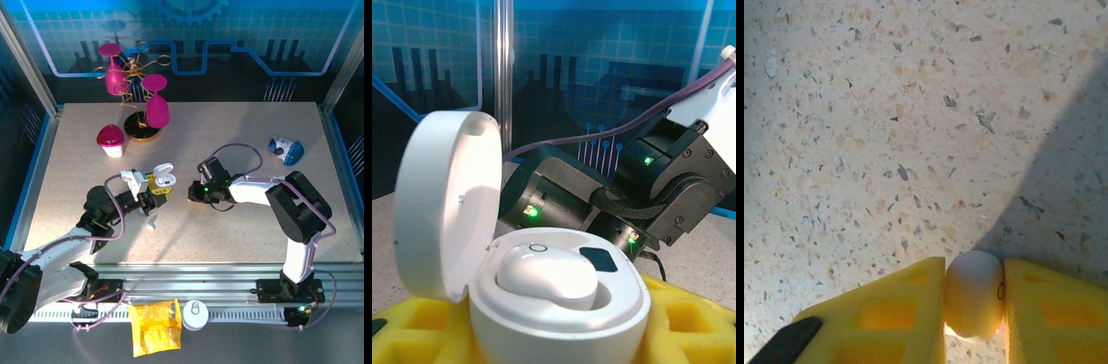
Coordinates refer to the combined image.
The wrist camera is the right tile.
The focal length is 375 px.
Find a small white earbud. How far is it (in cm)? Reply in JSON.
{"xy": [973, 287], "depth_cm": 8.4}
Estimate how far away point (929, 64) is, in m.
0.102
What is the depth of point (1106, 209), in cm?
8.1
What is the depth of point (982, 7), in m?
0.092
